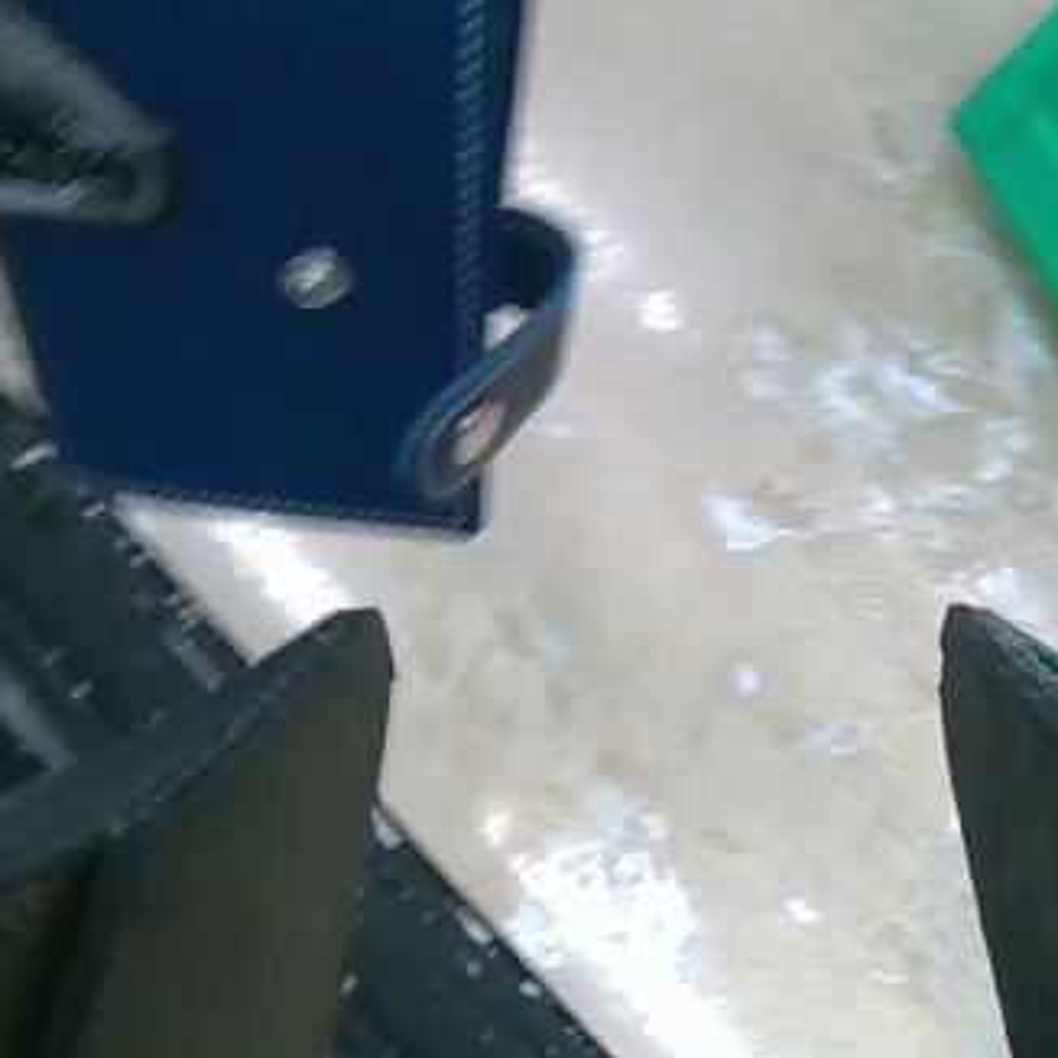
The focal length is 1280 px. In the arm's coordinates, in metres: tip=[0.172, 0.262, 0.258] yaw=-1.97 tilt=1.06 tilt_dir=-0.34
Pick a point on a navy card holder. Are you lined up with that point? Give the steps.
Navy card holder: pixel (270, 348)
Spot straight below the gripper: (758, 685)
Offset right in the image ≈ -0.063 m
Offset up in the image ≈ 0.046 m
Image right, in the arm's axes = (cos(yaw), sin(yaw)) = (cos(-1.97), sin(-1.97)) = (-0.389, -0.921)
Image up, in the arm's axes = (-sin(yaw), cos(yaw)) = (0.921, -0.389)
Move = offset right × image right + offset up × image up = -0.063 × (-0.389, -0.921) + 0.046 × (0.921, -0.389) = (0.067, 0.040) m
New position = tip + move = (0.172, 0.262) + (0.067, 0.040) = (0.239, 0.302) m
Length of the move = √(0.067² + 0.040²) = 0.078 m
Lined up (within 0.02 m)? 0.078 ≥ 0.02, so no
